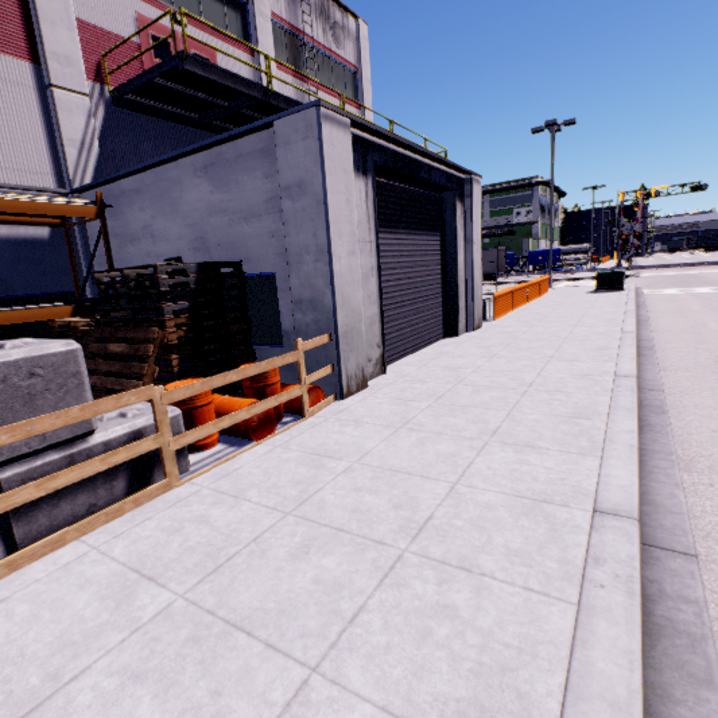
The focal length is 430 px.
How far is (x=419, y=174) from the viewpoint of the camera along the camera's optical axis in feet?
35.3

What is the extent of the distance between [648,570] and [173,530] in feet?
13.3

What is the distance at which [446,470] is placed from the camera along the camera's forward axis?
4889 millimetres

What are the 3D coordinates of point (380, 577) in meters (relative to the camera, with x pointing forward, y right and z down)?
(3.25, 0.16, 1.65)

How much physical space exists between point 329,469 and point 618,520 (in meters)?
2.88

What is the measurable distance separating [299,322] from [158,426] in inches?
148

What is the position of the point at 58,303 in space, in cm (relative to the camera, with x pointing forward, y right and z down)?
(967, -700, -128)

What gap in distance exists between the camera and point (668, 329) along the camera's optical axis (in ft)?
45.3

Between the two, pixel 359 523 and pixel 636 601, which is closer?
pixel 636 601

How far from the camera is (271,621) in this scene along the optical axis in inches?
113

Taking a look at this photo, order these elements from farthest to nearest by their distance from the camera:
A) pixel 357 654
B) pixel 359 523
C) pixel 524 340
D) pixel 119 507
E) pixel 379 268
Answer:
pixel 524 340
pixel 379 268
pixel 119 507
pixel 359 523
pixel 357 654

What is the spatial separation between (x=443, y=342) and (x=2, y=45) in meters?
13.2

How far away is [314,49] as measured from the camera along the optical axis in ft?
63.0

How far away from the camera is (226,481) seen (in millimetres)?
4935

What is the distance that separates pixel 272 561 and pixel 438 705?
5.47ft

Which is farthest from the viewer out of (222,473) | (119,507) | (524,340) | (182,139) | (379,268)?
(182,139)

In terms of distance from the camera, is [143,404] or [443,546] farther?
[143,404]

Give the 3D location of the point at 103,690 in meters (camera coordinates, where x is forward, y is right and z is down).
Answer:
(2.42, -1.50, 1.94)

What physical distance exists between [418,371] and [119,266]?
8073 mm

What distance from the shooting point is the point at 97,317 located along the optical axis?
8.62 m

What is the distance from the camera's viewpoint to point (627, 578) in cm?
309

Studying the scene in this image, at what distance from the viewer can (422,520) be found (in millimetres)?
3953

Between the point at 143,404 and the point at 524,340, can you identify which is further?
the point at 524,340
